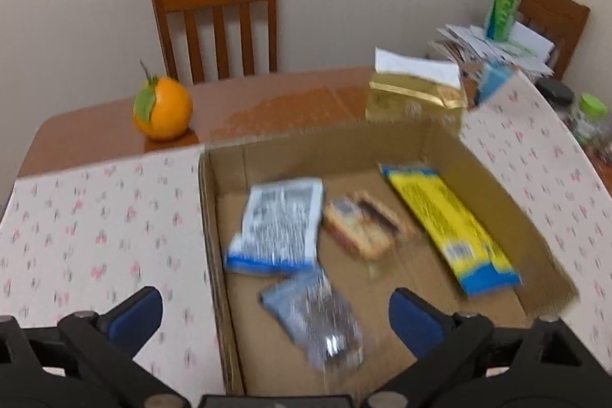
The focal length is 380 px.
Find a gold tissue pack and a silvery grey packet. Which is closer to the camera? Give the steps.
Gold tissue pack: pixel (416, 96), depth ≈ 44.8 cm
Silvery grey packet: pixel (316, 318), depth ≈ 26.1 cm
Depths: 26.1 < 44.8
Closer: silvery grey packet
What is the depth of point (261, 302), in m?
0.282
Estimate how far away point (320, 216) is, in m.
0.332
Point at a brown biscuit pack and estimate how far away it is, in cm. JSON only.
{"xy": [365, 226], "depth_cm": 31.7}
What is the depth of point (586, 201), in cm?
37.5
